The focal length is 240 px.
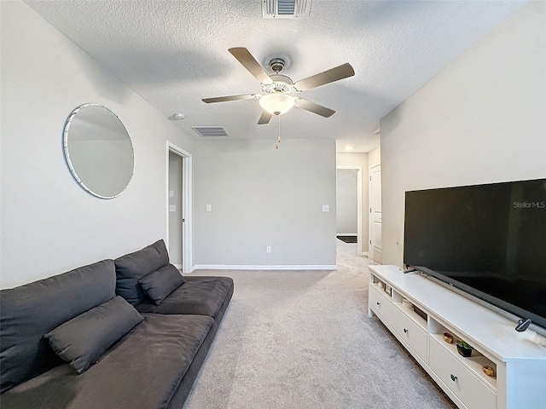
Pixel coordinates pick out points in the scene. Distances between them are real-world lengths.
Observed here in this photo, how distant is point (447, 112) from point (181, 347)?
2814 millimetres

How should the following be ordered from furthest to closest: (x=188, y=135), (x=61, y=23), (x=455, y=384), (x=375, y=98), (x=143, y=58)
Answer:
(x=188, y=135) → (x=375, y=98) → (x=143, y=58) → (x=61, y=23) → (x=455, y=384)

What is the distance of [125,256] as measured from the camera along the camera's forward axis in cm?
210

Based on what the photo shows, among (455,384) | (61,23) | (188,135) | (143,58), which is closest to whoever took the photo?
(455,384)

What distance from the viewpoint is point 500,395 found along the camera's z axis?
3.60ft

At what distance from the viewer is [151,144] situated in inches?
116

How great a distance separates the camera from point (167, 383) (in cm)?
117

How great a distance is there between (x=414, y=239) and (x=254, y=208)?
285 cm

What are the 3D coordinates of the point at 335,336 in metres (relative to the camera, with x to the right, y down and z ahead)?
(0.59, 1.25, 2.24)

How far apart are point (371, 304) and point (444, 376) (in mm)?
1123

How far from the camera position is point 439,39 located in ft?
5.82

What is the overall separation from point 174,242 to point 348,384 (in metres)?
3.76

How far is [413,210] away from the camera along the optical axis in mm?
2373

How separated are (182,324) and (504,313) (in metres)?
2.10

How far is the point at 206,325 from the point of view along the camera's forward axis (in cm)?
179

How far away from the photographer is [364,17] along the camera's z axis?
156cm

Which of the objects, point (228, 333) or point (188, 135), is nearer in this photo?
point (228, 333)

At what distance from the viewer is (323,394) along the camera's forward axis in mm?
1562

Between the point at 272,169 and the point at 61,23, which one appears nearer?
the point at 61,23

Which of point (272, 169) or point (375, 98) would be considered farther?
point (272, 169)

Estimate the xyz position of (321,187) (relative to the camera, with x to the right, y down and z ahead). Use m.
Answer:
(0.92, -0.32, 4.54)

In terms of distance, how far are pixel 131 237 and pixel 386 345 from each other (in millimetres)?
2689

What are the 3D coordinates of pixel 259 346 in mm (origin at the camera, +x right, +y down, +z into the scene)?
(-117, 1252, 2090)
